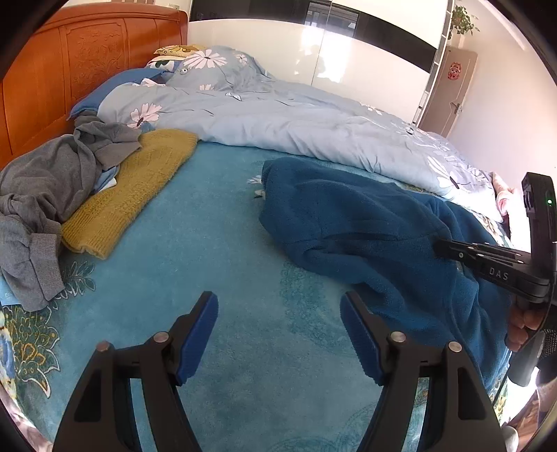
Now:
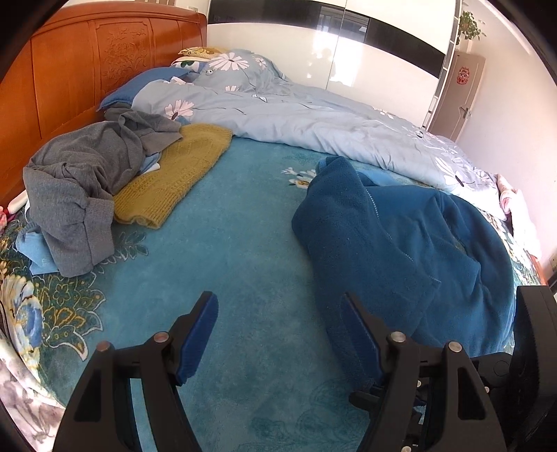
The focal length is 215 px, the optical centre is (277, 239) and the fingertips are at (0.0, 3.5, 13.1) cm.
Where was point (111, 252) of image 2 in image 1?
[62, 287]
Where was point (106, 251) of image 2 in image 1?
[56, 287]
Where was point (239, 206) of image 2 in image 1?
[193, 228]
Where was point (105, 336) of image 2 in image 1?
[62, 377]
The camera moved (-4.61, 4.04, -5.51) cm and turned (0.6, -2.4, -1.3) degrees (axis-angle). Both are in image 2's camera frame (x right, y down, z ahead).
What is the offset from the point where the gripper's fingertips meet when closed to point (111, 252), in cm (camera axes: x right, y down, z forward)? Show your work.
In image 1: (62, 287)
Lens distortion: too large to triangulate
Estimated depth ~ 23.3 cm
Right of the camera ~ -23.1 cm
Down from the camera ~ 1.7 cm
Offset = (right, down, depth) - fingertips = (-23.1, 1.7, 23.3) - (0.0, 3.5, 13.1) = (-23.1, -1.8, 10.2) cm
Between the fingers? no
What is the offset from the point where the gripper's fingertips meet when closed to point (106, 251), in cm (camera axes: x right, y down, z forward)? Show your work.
In image 1: (56, 287)
Lens distortion: too large to triangulate
Estimated depth ~ 22.2 cm
Right of the camera ~ -23.3 cm
Down from the camera ~ 1.6 cm
Offset = (right, down, depth) - fingertips = (-23.3, 1.6, 22.2) - (0.0, 3.5, 13.1) = (-23.3, -1.9, 9.1) cm
Between the fingers? no
